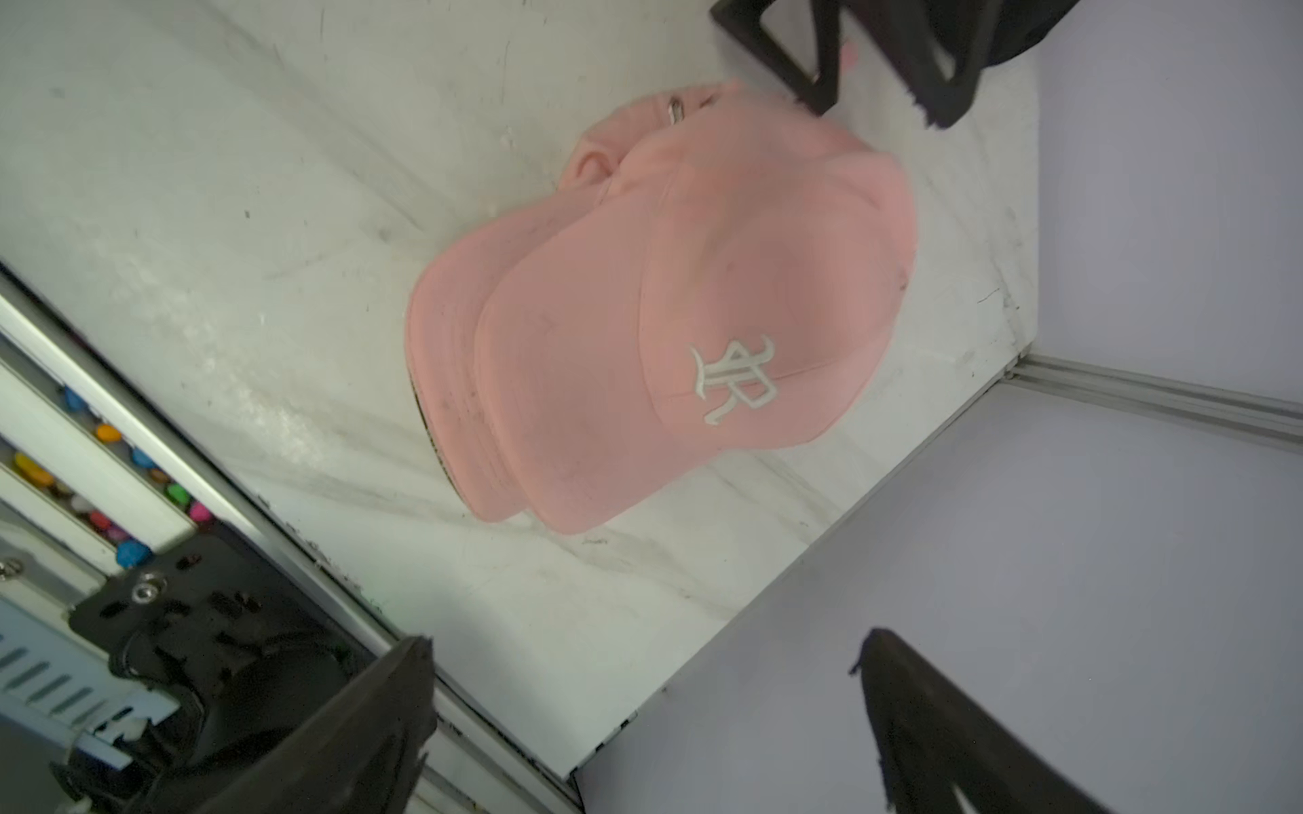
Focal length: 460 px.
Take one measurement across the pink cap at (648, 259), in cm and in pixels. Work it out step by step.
Physical size ≈ 19.3 cm
Edges: (595, 125), (725, 450)
Apparent size = √((725 - 595)² + (450 - 125)²) = 350 px
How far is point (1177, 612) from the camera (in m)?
0.362
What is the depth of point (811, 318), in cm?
21.3
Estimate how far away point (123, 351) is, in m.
0.207
